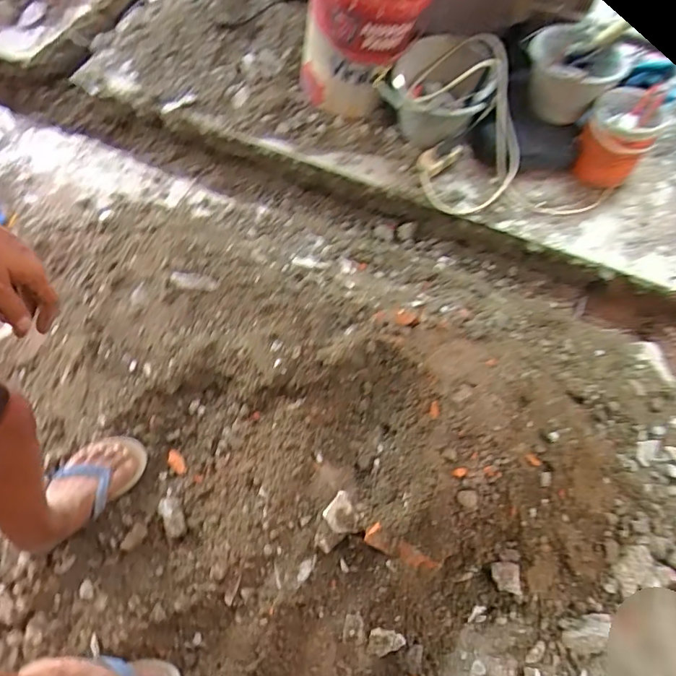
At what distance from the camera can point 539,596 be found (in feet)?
2.98

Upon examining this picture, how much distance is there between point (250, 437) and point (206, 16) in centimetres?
132.2

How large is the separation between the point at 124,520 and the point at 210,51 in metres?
1.44

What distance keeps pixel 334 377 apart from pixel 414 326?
21.0 cm

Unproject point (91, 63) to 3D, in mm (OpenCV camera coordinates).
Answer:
(-814, -904, 1661)

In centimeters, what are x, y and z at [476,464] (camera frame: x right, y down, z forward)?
(24.0, 21.9, 87.3)

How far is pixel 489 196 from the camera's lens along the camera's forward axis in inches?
57.85

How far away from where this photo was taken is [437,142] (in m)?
1.48

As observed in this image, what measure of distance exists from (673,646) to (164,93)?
1868 millimetres

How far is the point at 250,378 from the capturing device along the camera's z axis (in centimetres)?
94.5

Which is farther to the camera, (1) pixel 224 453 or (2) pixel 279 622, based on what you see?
(1) pixel 224 453

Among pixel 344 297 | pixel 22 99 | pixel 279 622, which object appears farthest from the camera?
pixel 22 99

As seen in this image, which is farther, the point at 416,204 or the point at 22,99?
the point at 22,99

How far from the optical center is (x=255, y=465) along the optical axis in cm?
90.7

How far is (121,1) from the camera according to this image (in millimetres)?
1934

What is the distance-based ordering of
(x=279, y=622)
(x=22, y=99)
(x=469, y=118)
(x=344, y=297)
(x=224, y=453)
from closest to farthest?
(x=279, y=622), (x=224, y=453), (x=344, y=297), (x=469, y=118), (x=22, y=99)

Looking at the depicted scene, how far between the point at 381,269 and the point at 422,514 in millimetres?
667

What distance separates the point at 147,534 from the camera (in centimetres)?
91.4

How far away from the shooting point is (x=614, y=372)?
3.930ft

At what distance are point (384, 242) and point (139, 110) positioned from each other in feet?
2.93

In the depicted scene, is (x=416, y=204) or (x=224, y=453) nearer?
(x=224, y=453)

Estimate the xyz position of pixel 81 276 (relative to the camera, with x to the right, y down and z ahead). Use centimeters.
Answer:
(-63.0, -15.0, 123.9)

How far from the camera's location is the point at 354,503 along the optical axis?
892 mm
